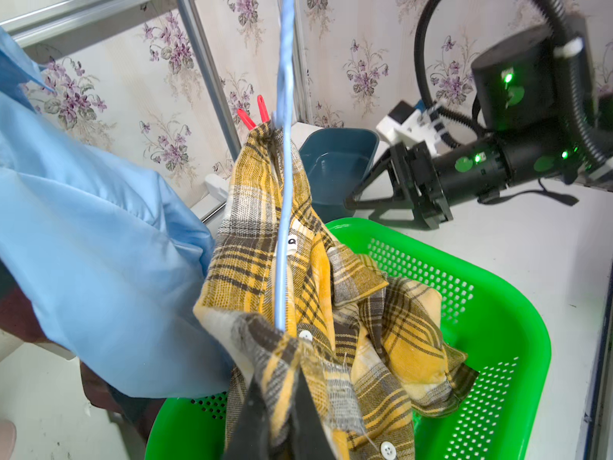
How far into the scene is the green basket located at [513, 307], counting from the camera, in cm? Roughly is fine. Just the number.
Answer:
29
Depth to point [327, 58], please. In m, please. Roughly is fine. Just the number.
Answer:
0.71
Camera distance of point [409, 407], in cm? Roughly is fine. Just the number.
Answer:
27
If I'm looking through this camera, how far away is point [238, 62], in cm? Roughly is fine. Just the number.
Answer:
63
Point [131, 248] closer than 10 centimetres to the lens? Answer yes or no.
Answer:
No
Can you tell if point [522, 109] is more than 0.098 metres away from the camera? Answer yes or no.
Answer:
Yes
